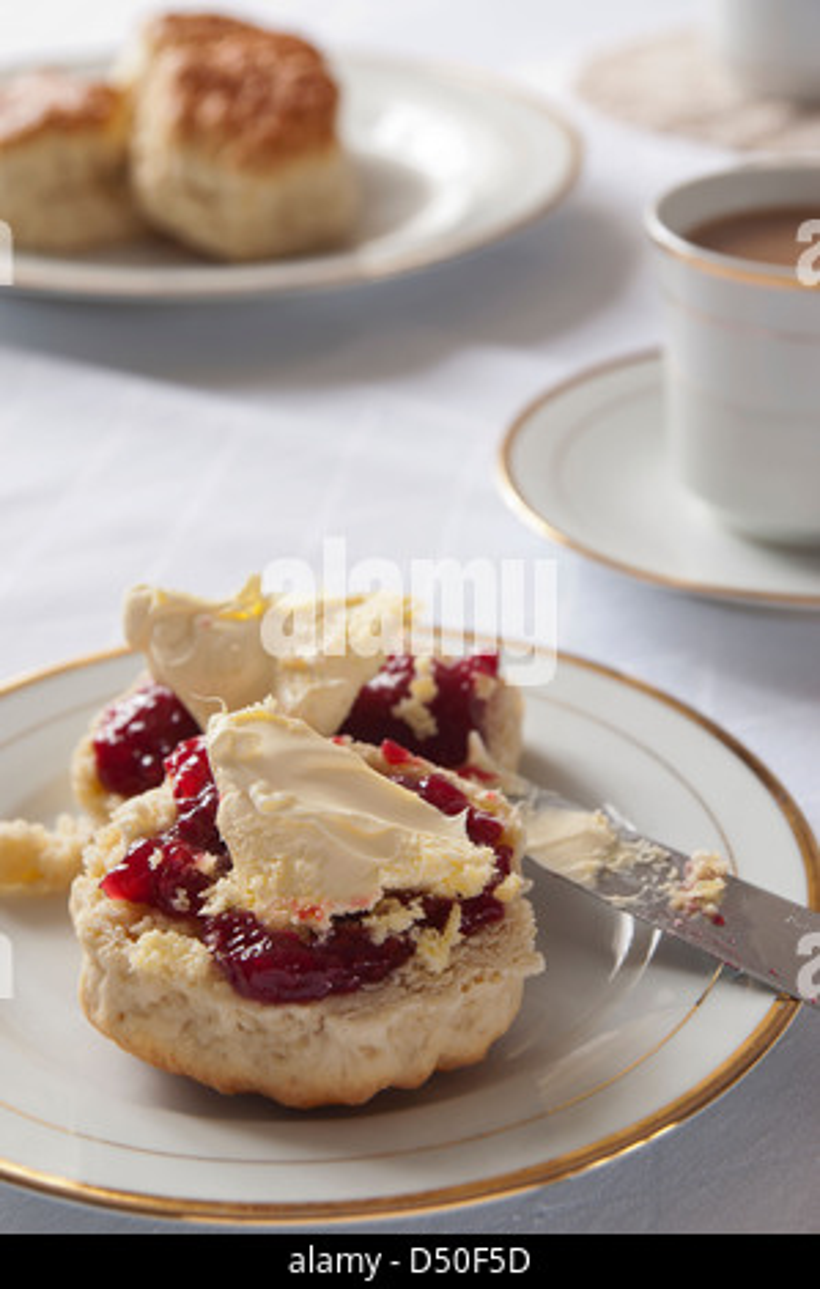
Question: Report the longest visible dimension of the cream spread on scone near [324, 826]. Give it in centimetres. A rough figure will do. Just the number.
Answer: 5

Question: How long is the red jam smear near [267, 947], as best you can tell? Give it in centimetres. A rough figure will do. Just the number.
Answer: 6

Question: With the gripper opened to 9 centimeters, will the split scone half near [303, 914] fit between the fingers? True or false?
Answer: True

